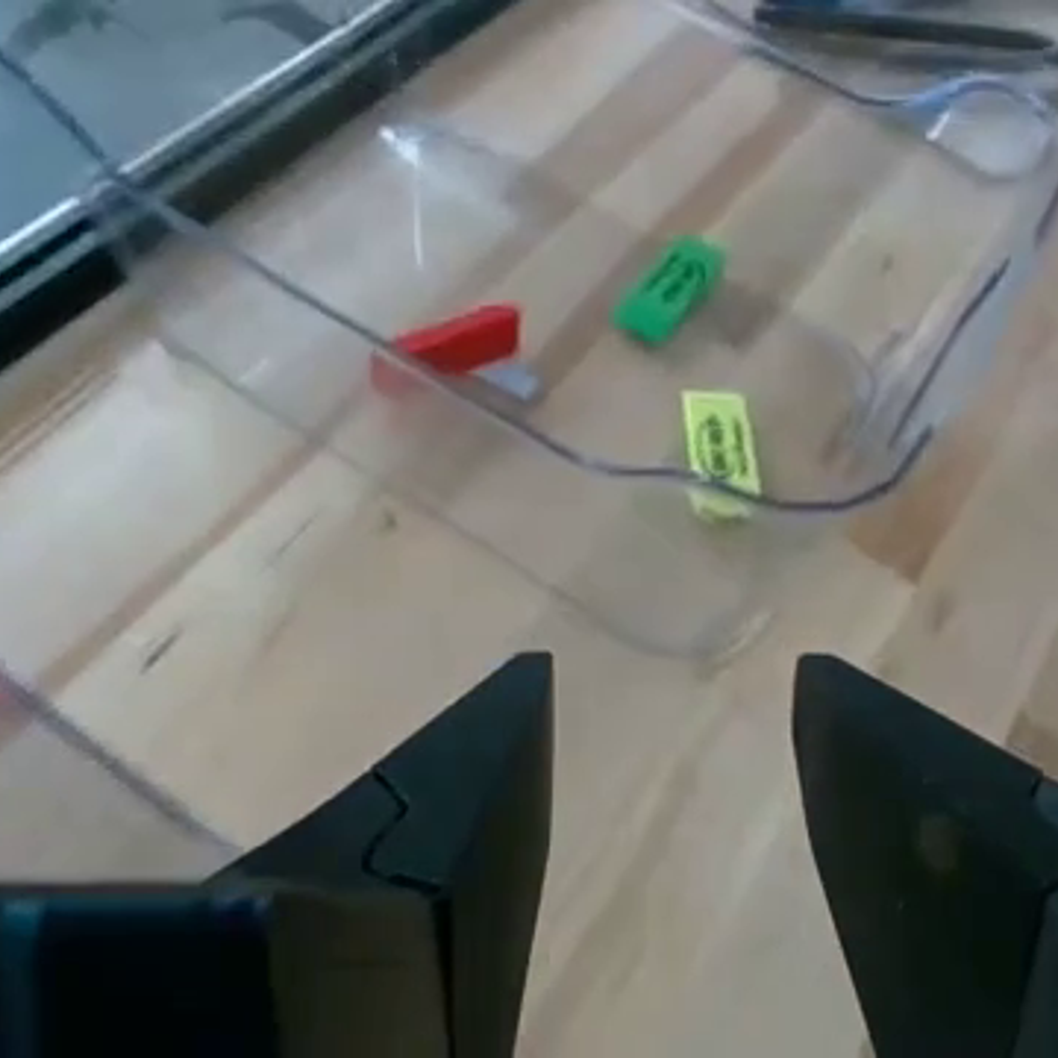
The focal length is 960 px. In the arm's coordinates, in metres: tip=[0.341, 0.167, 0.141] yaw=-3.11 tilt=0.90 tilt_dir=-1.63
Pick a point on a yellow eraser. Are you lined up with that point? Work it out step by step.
Yellow eraser: pixel (718, 421)
Going straight down, the gripper lands at: (576, 930)
Error right in the image ≈ 0.045 m
Error up in the image ≈ 0.161 m
Image right, in the arm's axes = (cos(yaw), sin(yaw)) = (cos(-3.11), sin(-3.11)) = (-1.000, -0.032)
Image up, in the arm's axes = (-sin(yaw), cos(yaw)) = (0.032, -1.000)
Move = error right × image right + error up × image up = 0.045 × (-1.000, -0.032) + 0.161 × (0.032, -1.000) = (-0.040, -0.162) m
New position = tip + move = (0.341, 0.167) + (-0.040, -0.162) = (0.301, 0.005) m
Distance to move = √((-0.040)² + (-0.162)²) = 0.167 m
Lined up (within 0.02 m)? 0.167 ≥ 0.02, so no
